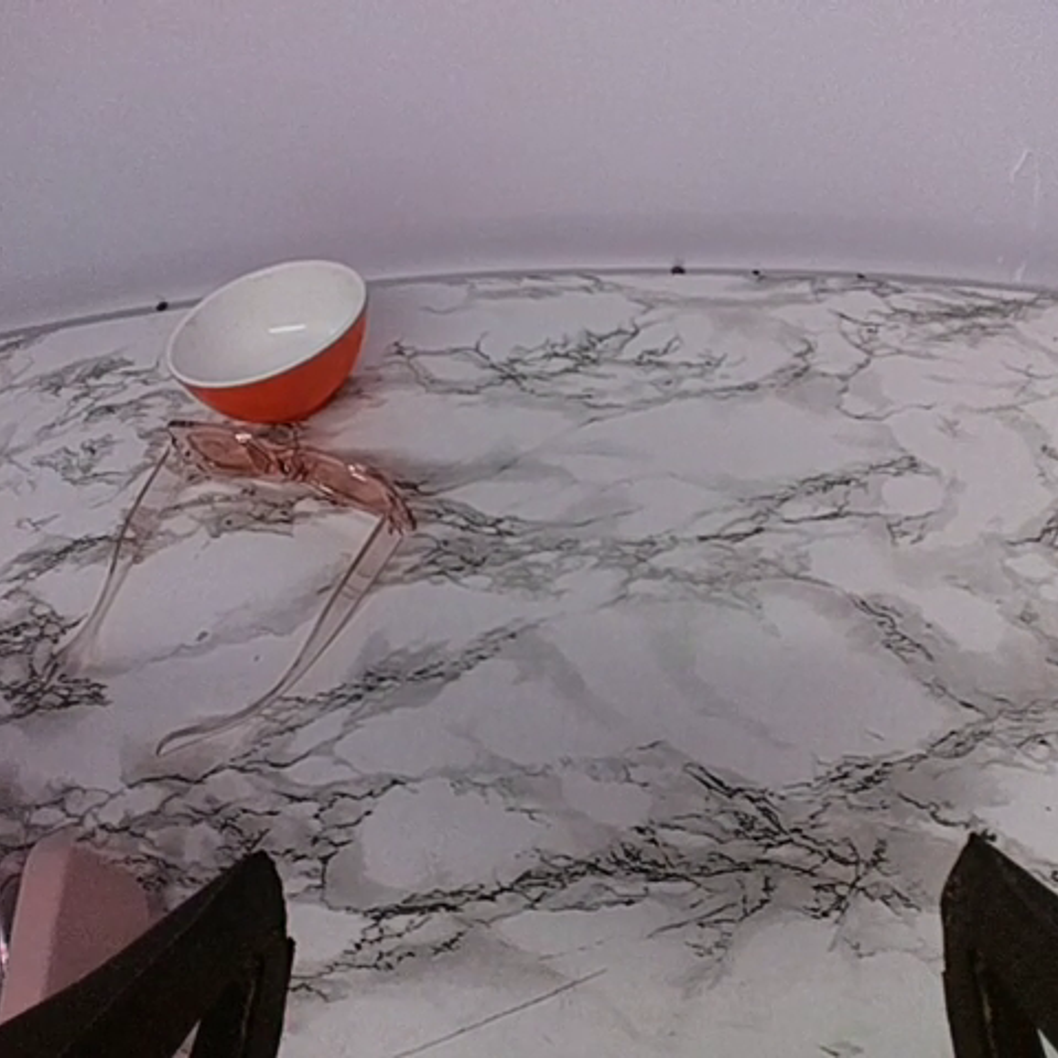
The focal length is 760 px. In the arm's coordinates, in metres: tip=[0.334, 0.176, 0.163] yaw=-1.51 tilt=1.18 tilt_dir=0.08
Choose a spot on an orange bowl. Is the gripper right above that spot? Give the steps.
Orange bowl: pixel (270, 336)
Going straight down, the gripper lands at: (628, 1009)
Gap right in the image ≈ -0.205 m
Gap up in the image ≈ 0.337 m
Image right, in the arm's axes = (cos(yaw), sin(yaw)) = (cos(-1.51), sin(-1.51)) = (0.061, -0.998)
Image up, in the arm's axes = (-sin(yaw), cos(yaw)) = (0.998, 0.061)
Move = gap right × image right + gap up × image up = -0.205 × (0.061, -0.998) + 0.337 × (0.998, 0.061) = (0.324, 0.225) m
New position = tip + move = (0.334, 0.176) + (0.324, 0.225) = (0.658, 0.401) m
Length of the move = √(0.324² + 0.225²) = 0.394 m
Lined up (within 0.02 m)? 0.394 ≥ 0.02, so no
